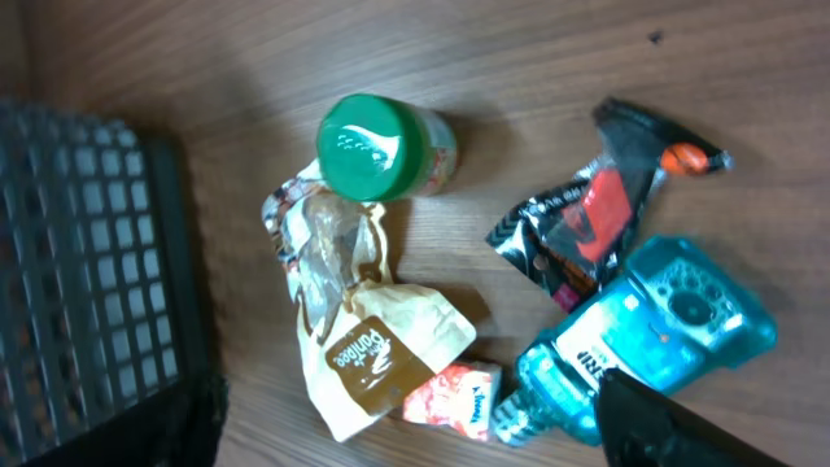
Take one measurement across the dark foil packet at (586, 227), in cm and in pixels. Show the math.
Actual span: about 12.2 cm
Endpoints: (538, 284), (674, 124)
Span in pixels = sqrt((674 - 538)^2 + (284 - 124)^2) = 210 px
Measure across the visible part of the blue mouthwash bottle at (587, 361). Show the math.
Actual span: about 16.8 cm
Endpoints: (494, 414), (732, 281)
Span in pixels = sqrt((732 - 494)^2 + (414 - 281)^2) = 273 px
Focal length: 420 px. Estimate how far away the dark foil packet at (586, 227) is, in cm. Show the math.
Distance = focal length * actual span / span in pixels = 420 * 12.2 / 210 = 24.4 cm
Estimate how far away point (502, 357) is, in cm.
31.8
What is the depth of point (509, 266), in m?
0.306
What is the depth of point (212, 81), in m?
0.434
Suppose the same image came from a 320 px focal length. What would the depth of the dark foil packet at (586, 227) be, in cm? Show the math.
Distance = focal length * actual span / span in pixels = 320 * 12.2 / 210 = 18.6 cm
